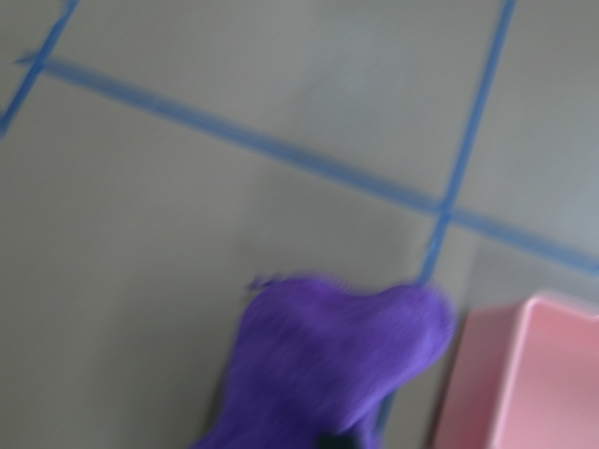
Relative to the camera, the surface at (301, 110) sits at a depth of 41.0 cm.
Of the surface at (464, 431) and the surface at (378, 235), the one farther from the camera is the surface at (378, 235).
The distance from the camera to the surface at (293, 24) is 42.5 cm.
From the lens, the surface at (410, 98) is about 42.2 cm away.
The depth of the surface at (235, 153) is 39.7 cm.
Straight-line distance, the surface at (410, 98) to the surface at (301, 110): 10.8 cm.
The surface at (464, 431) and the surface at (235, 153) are 29.3 cm apart.
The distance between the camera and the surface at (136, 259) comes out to 37.3 cm.
